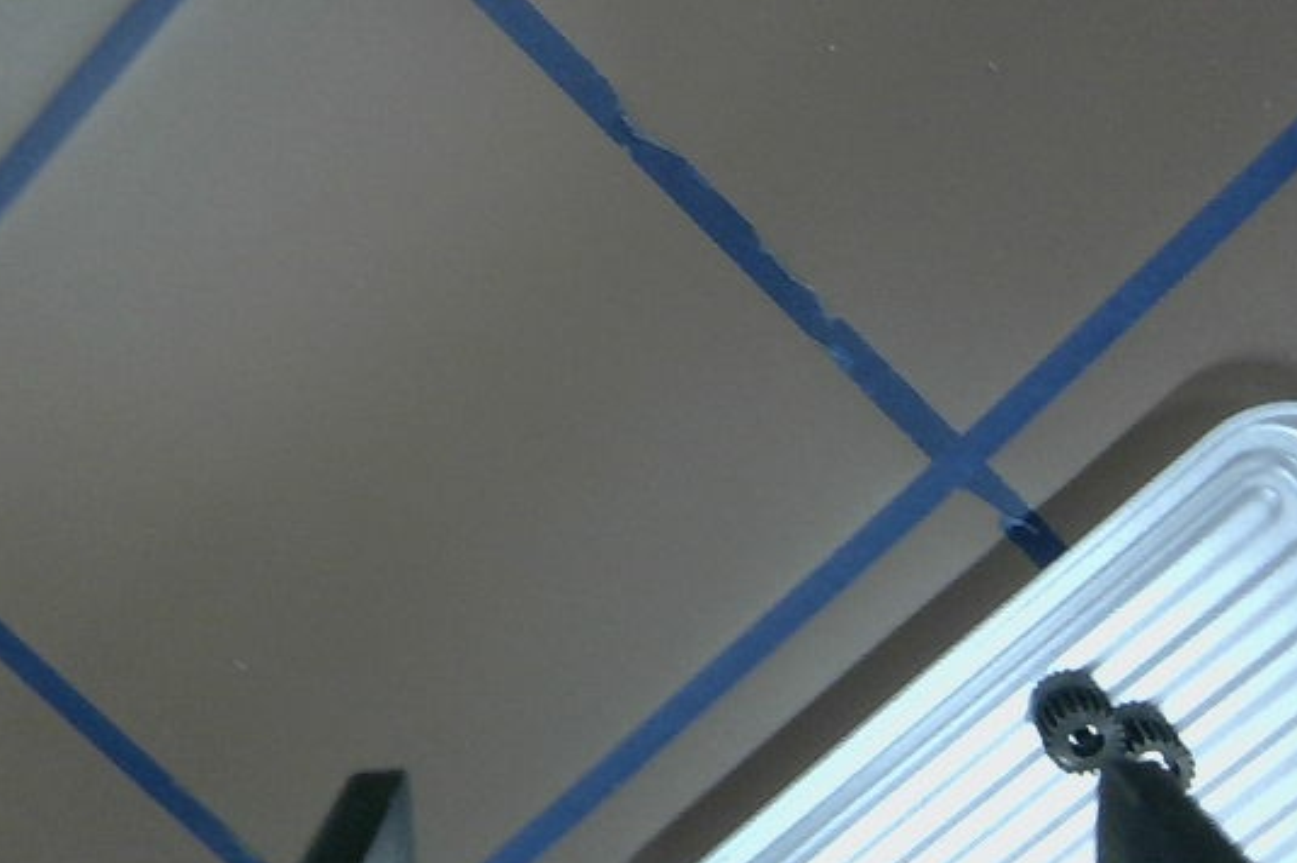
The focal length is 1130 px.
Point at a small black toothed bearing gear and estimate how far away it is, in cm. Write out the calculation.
Pixel: (1072, 711)
Edge pixels: (1042, 738), (1110, 704)
Span in pixels = √((1110 - 1042)² + (738 - 704)²) = 76 px
Physical span ≈ 2.0 cm
Depth = focal length · physical span / span in pixels = 1130 · 2.0 / 76 = 29.7 cm
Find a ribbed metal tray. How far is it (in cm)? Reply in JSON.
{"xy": [1254, 592], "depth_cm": 30.3}
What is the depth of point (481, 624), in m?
0.324
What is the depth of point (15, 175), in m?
0.310
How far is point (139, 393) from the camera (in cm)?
31.9
